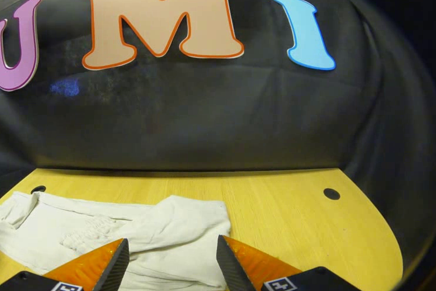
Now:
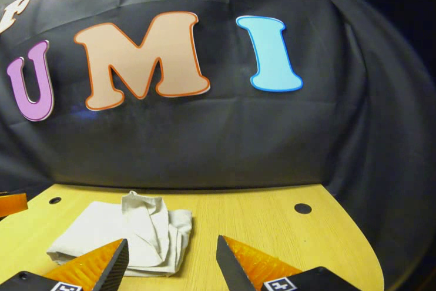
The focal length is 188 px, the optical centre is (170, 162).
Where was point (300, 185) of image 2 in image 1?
[322, 169]
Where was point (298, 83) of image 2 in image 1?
[332, 63]
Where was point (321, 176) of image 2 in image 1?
[340, 160]
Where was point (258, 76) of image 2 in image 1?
[295, 49]
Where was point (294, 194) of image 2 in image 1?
[319, 178]
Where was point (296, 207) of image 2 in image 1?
[325, 192]
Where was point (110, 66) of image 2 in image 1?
[122, 17]
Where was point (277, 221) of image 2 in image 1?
[312, 208]
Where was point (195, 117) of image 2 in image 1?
[226, 84]
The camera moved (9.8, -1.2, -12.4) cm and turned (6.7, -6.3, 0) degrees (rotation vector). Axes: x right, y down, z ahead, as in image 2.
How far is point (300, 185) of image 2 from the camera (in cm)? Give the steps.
Same point in image 1: (322, 169)
Lens distortion: too large to triangulate
Depth by eye ≈ 54.4 cm
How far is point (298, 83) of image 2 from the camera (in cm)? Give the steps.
Same point in image 1: (332, 63)
Lens distortion: too large to triangulate
Depth by eye ≈ 40.1 cm
